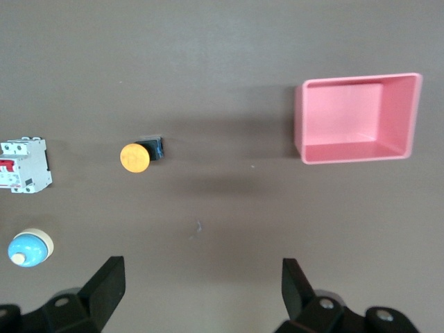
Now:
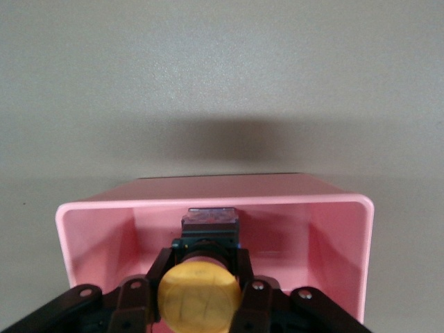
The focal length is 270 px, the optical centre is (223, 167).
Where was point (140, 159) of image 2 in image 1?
[299, 73]
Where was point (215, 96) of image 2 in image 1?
[337, 41]
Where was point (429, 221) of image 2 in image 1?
[433, 100]
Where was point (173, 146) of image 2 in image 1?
[316, 66]
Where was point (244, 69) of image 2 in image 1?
[352, 28]
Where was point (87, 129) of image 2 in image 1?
[275, 59]
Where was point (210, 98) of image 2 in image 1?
[335, 42]
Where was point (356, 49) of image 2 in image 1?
[404, 16]
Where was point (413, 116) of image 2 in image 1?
[428, 47]
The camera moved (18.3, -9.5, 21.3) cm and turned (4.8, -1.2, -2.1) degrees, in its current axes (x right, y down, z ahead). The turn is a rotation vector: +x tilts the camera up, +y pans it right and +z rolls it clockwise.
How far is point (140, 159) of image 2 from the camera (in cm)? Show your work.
Same point in image 1: (299, 73)
Lens distortion: small
Without the rotation = (299, 73) rotated by (-4.8, 1.2, 2.1) degrees = (306, 100)
Parallax in x = 306 - 140 = 166 px
Pixels from centre = 306 - 223 = 83 px
Depth = (focal length * move right - pixels from centre * move ahead) / parallax = (270 * 18.3 - 83 * 21.3) / 166 = (4941 - 1767.9) / 166 = 3173.1 / 166 = 19.1 cm
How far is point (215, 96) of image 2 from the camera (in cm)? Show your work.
Same point in image 1: (337, 41)
Lens distortion: small
Without the rotation = (337, 41) rotated by (-4.8, 1.2, 2.1) degrees = (344, 71)
Parallax in x = 344 - 215 = 129 px
Pixels from centre = 344 - 223 = 121 px
Depth = (focal length * move right - pixels from centre * move ahead) / parallax = (270 * 18.3 - 121 * 21.3) / 129 = (4941 - 2577.3) / 129 = 2363.7 / 129 = 18.3 cm
